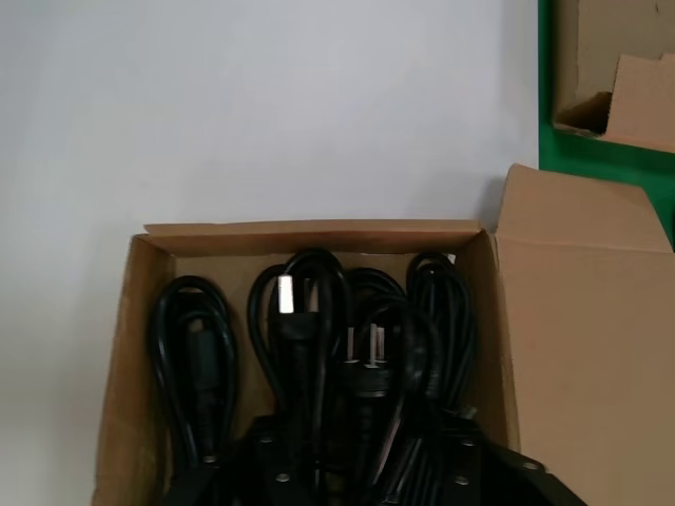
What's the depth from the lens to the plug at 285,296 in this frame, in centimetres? 23 cm, roughly.
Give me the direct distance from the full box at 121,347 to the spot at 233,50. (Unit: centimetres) roughly 21 cm
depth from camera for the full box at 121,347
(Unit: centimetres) Around 20 cm.
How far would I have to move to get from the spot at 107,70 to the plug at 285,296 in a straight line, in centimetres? About 20 cm, straight-line.
